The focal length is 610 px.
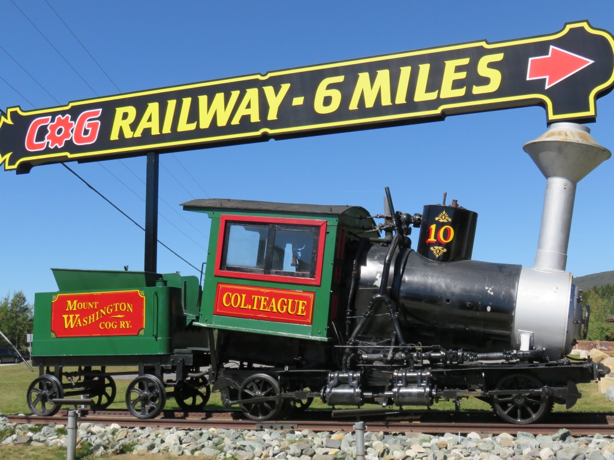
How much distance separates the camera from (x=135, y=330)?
9.81 meters

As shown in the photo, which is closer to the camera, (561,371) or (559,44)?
(561,371)

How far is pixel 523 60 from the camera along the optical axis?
9539 millimetres

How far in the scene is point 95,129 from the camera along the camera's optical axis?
12.8 metres

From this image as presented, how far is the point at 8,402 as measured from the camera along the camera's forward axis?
14.5m

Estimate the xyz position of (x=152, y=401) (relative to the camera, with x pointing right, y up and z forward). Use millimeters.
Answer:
(-2499, -2760, 9812)

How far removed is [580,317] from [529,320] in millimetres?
823

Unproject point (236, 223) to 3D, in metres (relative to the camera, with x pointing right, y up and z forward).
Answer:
(-1.04, 0.10, 8.97)

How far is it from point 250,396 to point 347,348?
170 centimetres

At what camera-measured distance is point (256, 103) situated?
1152cm

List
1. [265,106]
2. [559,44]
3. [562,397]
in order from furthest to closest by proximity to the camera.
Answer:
[265,106], [559,44], [562,397]

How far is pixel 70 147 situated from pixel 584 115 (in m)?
9.99

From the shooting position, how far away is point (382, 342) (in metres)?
8.67

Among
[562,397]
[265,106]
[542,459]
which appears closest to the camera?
[542,459]

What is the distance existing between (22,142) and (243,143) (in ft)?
17.5

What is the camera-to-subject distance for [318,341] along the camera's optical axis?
350 inches

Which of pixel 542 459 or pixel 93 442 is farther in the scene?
pixel 93 442

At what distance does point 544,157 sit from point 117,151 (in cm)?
826

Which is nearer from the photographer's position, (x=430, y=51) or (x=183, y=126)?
(x=430, y=51)

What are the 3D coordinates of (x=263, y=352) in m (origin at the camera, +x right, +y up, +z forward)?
(-0.66, -1.86, 9.22)

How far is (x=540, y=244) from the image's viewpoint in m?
8.58

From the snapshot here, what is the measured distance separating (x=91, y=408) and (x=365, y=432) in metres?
5.56

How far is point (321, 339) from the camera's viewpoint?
8375mm
